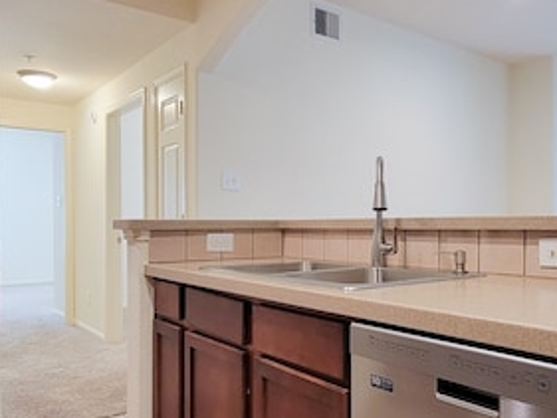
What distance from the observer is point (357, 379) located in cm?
113

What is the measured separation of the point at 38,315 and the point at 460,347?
6079 mm

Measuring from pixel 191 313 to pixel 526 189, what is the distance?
437cm

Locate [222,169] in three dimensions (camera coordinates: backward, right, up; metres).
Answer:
(-3.50, -0.33, 0.25)

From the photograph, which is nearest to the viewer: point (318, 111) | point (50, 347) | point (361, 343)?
point (361, 343)

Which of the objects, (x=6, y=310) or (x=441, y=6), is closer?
(x=441, y=6)

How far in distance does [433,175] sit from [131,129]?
114 inches

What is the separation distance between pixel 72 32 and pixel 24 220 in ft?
20.1

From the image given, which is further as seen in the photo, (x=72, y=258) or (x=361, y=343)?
(x=72, y=258)

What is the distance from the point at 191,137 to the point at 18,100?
272 cm

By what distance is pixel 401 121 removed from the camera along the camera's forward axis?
4.41 metres

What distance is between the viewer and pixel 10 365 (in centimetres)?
415

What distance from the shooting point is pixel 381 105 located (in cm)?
427

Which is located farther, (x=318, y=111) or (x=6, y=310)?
(x=6, y=310)

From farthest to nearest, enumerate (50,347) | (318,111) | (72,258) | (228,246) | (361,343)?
1. (72,258)
2. (50,347)
3. (318,111)
4. (228,246)
5. (361,343)

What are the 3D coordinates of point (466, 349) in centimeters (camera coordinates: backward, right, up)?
(-88, 33, -24)

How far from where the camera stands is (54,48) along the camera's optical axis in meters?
3.99

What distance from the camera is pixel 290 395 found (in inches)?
53.2

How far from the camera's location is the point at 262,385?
1457mm

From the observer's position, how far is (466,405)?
89 cm

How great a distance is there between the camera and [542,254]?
1.41m

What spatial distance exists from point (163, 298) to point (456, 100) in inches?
146

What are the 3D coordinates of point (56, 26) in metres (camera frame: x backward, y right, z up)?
(-3.59, -1.35, 1.14)
